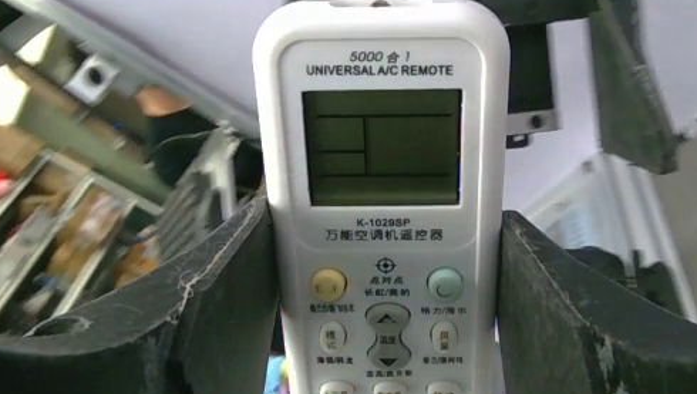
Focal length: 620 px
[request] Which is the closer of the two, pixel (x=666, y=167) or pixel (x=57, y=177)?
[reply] pixel (x=666, y=167)
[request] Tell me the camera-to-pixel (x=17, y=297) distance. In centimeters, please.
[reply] 348.0 cm
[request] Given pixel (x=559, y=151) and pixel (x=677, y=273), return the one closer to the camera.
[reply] pixel (x=677, y=273)
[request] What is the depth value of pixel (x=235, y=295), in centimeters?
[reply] 10.7 cm
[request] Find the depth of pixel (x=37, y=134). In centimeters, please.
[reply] 383.8 cm
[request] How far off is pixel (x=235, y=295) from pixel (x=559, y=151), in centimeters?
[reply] 74.1 cm
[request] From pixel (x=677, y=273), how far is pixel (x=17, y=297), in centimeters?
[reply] 359.5 cm
